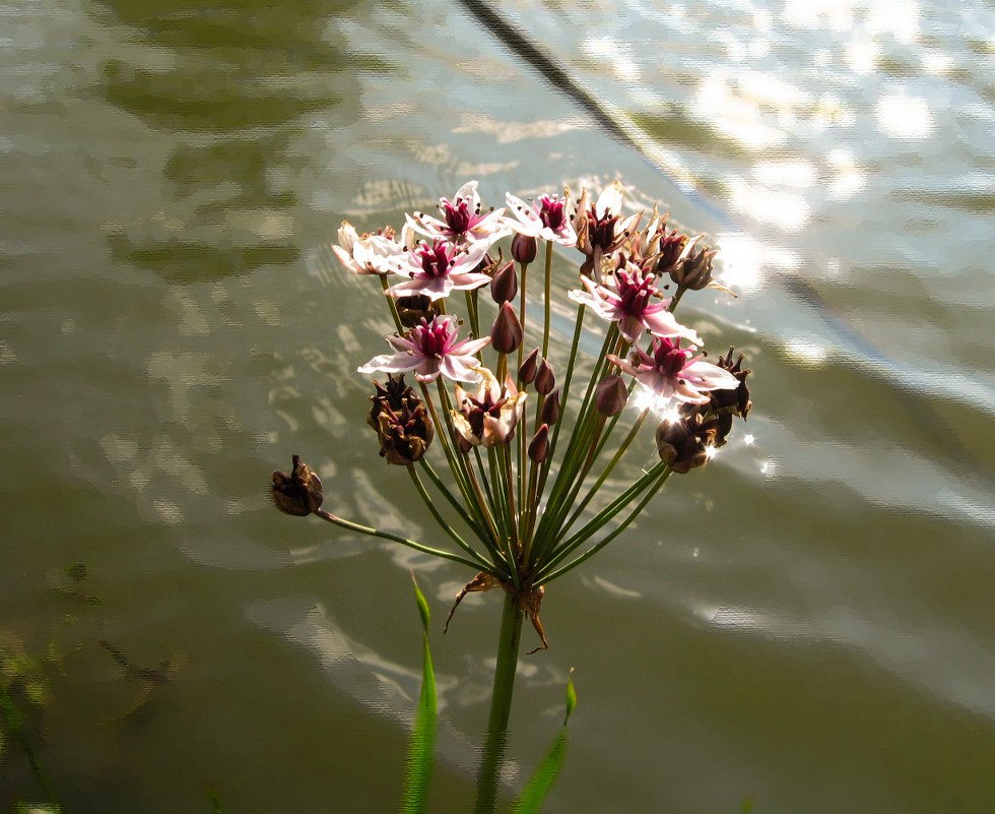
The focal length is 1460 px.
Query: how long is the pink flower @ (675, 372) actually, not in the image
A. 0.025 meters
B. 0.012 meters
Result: A.
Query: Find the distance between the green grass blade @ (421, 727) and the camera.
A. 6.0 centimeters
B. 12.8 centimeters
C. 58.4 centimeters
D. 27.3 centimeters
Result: D.
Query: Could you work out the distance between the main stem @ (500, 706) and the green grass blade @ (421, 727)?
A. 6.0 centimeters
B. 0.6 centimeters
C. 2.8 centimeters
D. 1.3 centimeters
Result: C.
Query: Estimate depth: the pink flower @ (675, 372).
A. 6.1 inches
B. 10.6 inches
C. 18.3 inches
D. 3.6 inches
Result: B.
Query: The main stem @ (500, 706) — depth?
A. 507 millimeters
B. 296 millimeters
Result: B.
